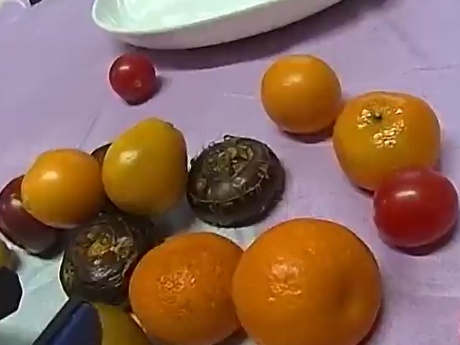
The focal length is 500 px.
Someone ordered these by distance from the lens, farthest first: the small red tomato at (132, 76), then the cherry tomato at (413, 201). Is that correct or wrong?
1. correct
2. wrong
1.
For someone standing across from the camera and looking straight back at it, is the cherry tomato at (413, 201) to the left or right of the small red tomato at (132, 76)?
1. right
2. left
2.
Which should a helper touch first if told to work through the objects from left to right in this photo, the small red tomato at (132, 76) or the cherry tomato at (413, 201)?
1. the cherry tomato
2. the small red tomato
2.
